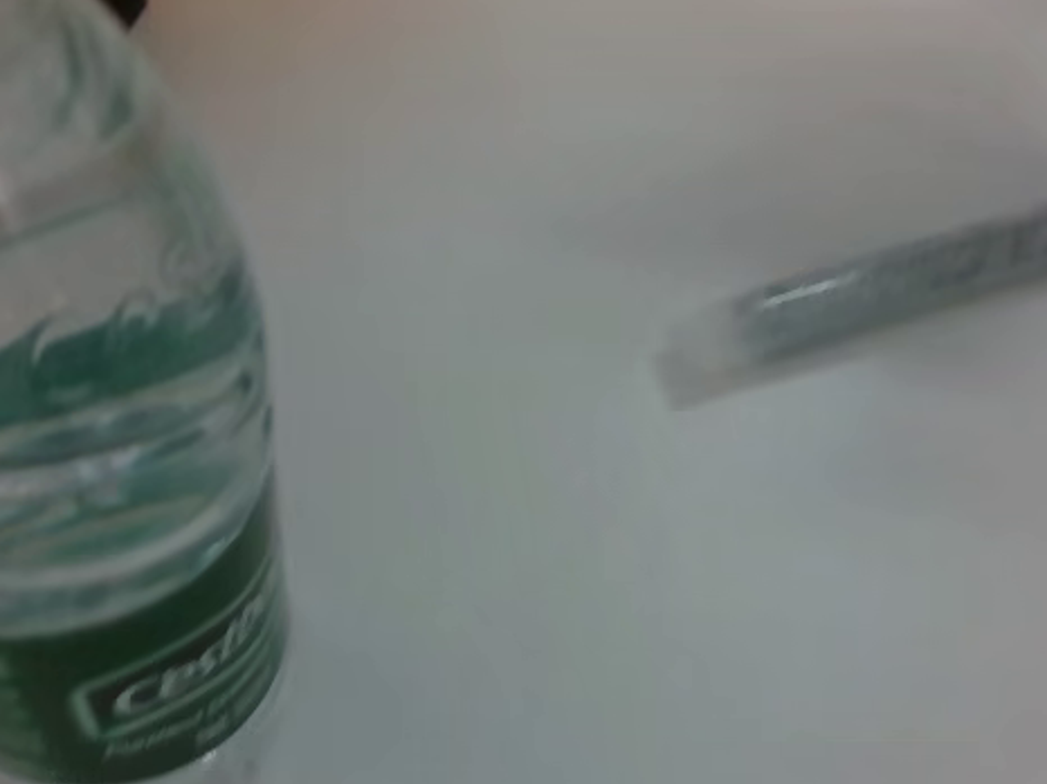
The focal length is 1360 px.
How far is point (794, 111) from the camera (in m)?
0.335
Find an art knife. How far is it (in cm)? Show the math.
Pixel: (877, 295)
Edges: (880, 250), (903, 323)
Span in the image = sqrt((903 - 880)**2 + (323 - 250)**2) = 77 px
Real span ~ 1.7 cm
Depth = focal length * real span / span in the image = 1360 * 1.7 / 77 = 30.0 cm
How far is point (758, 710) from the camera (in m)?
0.250
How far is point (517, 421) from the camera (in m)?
0.284
